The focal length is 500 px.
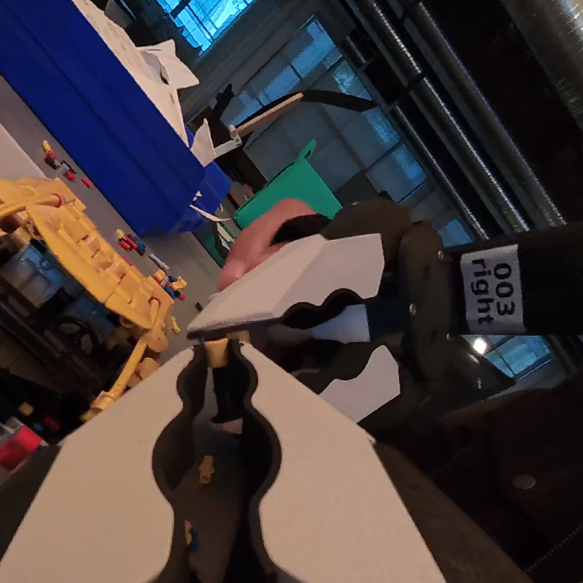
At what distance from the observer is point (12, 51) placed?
531 mm

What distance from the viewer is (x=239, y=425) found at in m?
0.174

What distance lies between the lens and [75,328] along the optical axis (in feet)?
0.689

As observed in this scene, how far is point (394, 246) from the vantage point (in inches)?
9.06

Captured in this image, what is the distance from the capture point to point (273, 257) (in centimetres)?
17.6

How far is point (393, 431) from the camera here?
0.406 m

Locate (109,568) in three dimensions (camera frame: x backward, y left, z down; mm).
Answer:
(-62, 26, 39)

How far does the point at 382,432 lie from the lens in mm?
403

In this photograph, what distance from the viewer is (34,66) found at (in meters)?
0.532

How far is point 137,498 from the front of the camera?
75 millimetres

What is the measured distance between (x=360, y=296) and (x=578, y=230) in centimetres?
8.7

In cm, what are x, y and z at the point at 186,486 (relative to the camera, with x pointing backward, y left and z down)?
(-27.8, 6.2, 11.7)

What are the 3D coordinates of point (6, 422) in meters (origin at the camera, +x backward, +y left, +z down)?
(-0.155, 0.098, 0.044)
